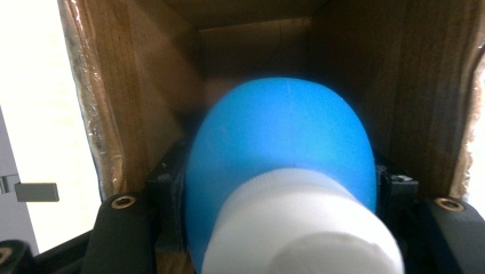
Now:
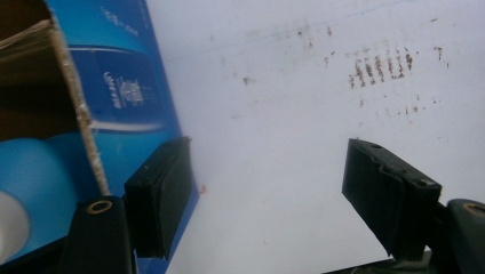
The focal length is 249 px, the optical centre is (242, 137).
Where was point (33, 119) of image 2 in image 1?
[180, 61]
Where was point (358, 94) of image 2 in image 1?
out of view
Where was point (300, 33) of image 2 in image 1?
out of view
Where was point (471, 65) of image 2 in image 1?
out of view
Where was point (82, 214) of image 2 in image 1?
on the gripper
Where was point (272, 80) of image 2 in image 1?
hidden
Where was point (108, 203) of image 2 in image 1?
on the gripper
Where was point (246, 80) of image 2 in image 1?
hidden
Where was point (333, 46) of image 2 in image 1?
out of view
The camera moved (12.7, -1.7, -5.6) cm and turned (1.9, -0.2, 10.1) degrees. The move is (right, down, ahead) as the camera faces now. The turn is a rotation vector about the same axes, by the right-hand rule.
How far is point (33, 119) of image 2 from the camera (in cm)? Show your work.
Match in image 1: (180, 61)
Lens distortion: small
Corrected for the turn = (180, 61) rotated by (-1.9, 0.2, -10.1) degrees = (170, 82)
Disparity in x = 170 − 33 = 137 px
Pixels from centre = 170 − 242 = -72 px
Depth = (focal length × move right − pixels from centre × move ahead) ÷ disparity = (249 × 12.7 − (-72) × (-5.6)) ÷ 137 = (3162.3 − 403.2) ÷ 137 = 2759.1 ÷ 137 = 20.1 cm
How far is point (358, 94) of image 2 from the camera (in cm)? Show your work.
Match in image 1: out of view, so can't triangulate
Estimated depth ≈ 27.8 cm
